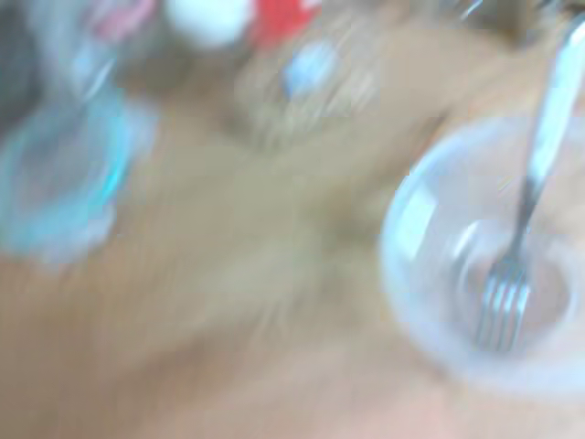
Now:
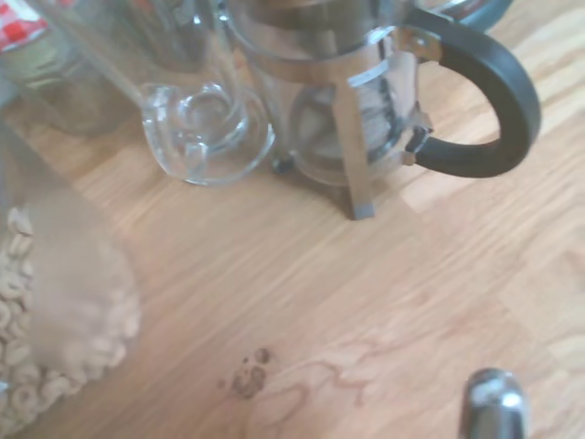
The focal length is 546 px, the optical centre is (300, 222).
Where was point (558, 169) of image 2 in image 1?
out of view
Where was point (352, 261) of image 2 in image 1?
[506, 82]
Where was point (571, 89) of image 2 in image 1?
out of view
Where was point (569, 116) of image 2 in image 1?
out of view
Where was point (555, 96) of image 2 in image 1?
out of view
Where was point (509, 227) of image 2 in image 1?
out of view
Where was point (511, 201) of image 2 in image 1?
out of view
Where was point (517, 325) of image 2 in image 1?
out of view
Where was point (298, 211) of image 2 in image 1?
[478, 54]
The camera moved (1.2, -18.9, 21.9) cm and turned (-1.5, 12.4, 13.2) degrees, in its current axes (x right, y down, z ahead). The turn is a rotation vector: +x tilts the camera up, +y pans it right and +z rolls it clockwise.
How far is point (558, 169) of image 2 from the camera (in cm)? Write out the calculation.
Match in image 1: out of view, so can't triangulate
Depth ≈ 30.7 cm
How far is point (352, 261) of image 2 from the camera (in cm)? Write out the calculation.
Match in image 1: (506, 82)
Lens distortion: small
Without the rotation = (506, 82) rotated by (1.5, -12.4, -13.2) degrees = (345, 45)
Shift in y = 45 − 261 = -216 px
Pixels from centre = 45 − 222 = -177 px
Depth = (focal length × move down − pixels from centre × move ahead) ÷ shift = (546 × (-18.9) − (-177) × 21.9) ÷ (-216) = (-10319.4 − (-3876.3)) ÷ (-216) = -6443.1 ÷ (-216) = 29.8 cm
